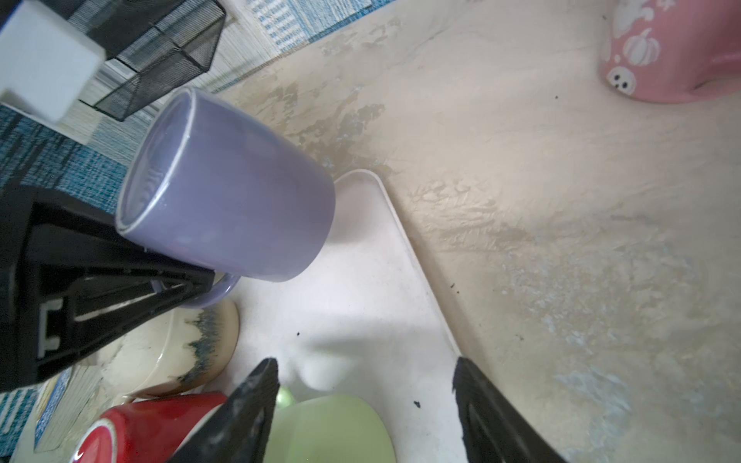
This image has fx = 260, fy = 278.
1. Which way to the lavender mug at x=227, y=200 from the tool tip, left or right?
left
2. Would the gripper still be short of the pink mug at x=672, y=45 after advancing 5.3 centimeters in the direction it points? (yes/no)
yes
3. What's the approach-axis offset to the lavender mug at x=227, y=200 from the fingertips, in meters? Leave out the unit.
0.051
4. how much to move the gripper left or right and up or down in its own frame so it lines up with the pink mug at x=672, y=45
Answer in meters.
right 0.165 and up 0.106
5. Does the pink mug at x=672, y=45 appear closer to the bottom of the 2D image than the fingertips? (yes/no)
no
